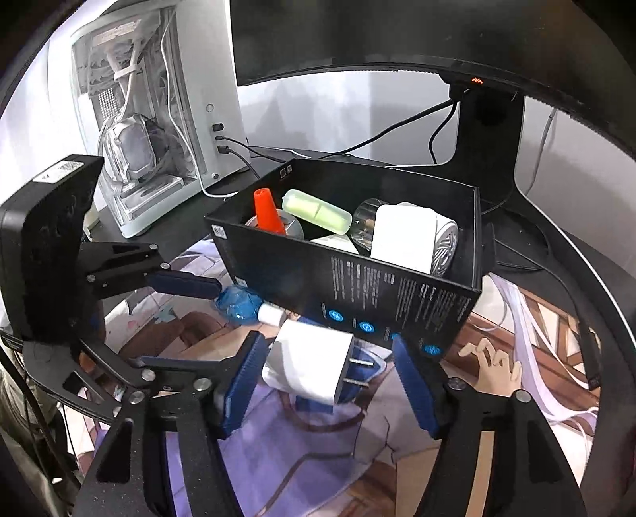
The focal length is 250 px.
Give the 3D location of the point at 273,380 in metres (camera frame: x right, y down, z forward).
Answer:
(-0.032, 0.059, 0.125)

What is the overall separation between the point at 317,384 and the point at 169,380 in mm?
80

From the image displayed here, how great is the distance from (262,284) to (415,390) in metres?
0.128

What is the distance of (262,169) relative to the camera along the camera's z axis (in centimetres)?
42.2

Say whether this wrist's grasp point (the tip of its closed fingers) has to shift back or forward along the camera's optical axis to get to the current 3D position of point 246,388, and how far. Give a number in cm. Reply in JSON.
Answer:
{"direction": "back", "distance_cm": 4.5}

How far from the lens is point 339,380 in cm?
12.1

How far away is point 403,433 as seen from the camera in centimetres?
11.3

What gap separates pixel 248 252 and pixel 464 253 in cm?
13.9

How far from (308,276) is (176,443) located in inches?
5.69

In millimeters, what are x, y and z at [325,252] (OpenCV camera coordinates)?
(-2, -11, 118)

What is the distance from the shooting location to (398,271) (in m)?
0.105

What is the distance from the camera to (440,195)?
17.7cm

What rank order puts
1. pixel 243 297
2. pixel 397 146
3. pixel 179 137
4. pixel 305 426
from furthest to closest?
1. pixel 397 146
2. pixel 179 137
3. pixel 243 297
4. pixel 305 426

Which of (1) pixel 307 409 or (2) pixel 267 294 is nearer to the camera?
(1) pixel 307 409

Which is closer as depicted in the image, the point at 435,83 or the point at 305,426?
the point at 305,426

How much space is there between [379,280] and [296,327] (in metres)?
0.058

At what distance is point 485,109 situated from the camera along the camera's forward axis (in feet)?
0.680

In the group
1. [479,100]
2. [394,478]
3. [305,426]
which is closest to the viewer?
[394,478]

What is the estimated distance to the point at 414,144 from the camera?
1.553 ft

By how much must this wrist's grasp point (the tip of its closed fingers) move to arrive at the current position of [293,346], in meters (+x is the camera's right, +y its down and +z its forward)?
(-0.022, 0.003, 0.003)

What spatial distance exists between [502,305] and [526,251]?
105 millimetres

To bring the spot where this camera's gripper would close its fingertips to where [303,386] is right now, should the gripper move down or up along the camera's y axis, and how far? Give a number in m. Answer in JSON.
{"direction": "down", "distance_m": 0.021}

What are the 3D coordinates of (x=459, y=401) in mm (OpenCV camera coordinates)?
(43, 42, 65)

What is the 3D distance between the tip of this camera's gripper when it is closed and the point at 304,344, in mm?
16

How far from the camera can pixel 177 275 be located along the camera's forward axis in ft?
0.501

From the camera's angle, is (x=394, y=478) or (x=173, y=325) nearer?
(x=394, y=478)

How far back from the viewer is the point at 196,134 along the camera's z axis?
311mm
